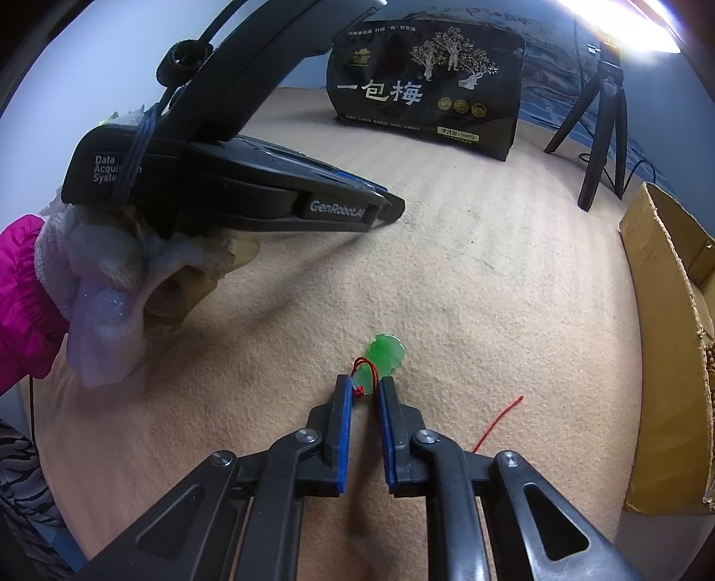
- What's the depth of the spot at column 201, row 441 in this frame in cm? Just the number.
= 11.3
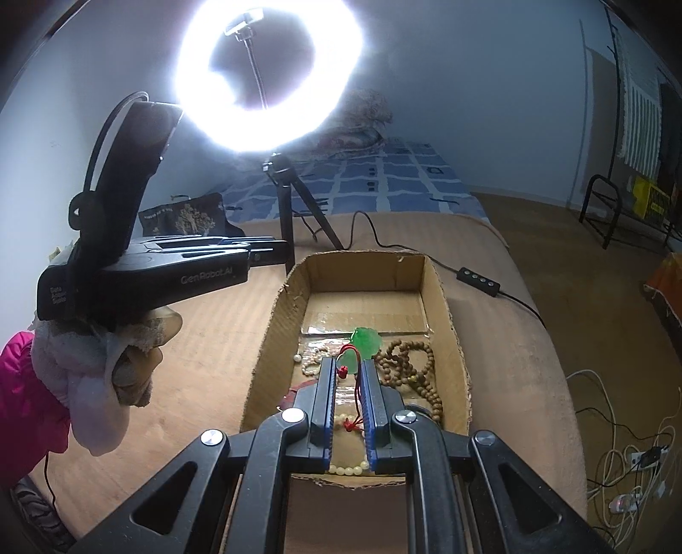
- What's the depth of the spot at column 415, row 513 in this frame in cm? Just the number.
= 4.0
